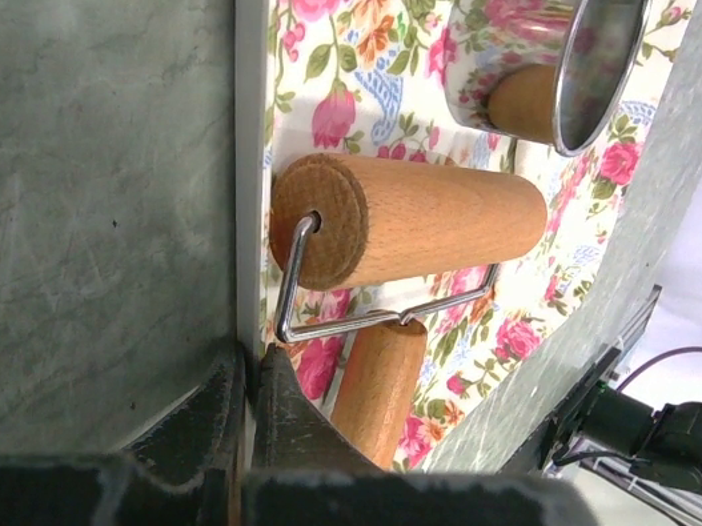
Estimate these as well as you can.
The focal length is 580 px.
<question>How far is the spot at (160, 11) from me, looking through this camera, in millimetres?</question>
<answer>100 millimeters, roughly.</answer>
<question>Out of the spot at (237, 265) and the spot at (9, 32), which is closer in?</question>
<answer>The spot at (9, 32).</answer>
<question>How much distance lies between the spot at (143, 159) and the spot at (498, 140), point to point, in millimetres?</question>
<answer>approx 140 millimeters</answer>
<question>What's the distance to the spot at (498, 140) from the camera position, in millimetres?</question>
<answer>Approximately 211 millimeters.</answer>
